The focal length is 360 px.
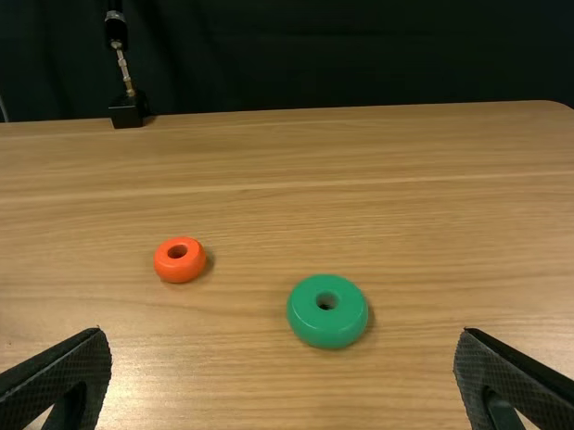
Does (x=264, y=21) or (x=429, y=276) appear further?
(x=264, y=21)

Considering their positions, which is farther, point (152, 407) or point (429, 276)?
point (429, 276)

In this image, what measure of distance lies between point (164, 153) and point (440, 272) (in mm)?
375

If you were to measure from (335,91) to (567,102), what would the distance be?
1.442 ft

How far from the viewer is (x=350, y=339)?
0.798ft

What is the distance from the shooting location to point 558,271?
0.302 m

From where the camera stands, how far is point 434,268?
309 mm

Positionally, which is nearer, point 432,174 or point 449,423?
point 449,423

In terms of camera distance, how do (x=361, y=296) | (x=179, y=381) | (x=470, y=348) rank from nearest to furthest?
(x=470, y=348), (x=179, y=381), (x=361, y=296)

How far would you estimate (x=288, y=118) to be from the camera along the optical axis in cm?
57.5

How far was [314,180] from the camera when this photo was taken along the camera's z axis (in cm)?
42.6

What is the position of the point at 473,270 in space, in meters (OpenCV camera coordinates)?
(0.158, 0.047, 0.306)

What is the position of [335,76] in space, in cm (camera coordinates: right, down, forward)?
(9.0, -25.9, 67.4)

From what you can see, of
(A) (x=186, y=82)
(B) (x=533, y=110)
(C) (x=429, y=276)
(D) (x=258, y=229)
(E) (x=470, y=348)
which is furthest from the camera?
(A) (x=186, y=82)

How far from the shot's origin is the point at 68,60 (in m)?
0.650

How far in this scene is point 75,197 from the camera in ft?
1.342

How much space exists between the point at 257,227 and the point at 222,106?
433mm

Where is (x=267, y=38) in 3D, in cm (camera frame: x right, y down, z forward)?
(-3.5, -31.6, 64.0)

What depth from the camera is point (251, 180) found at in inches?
16.90

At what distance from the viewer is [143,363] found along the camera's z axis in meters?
0.244

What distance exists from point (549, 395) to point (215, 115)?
58.6cm

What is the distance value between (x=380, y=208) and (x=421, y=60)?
0.414m

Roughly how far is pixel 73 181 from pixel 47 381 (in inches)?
17.02
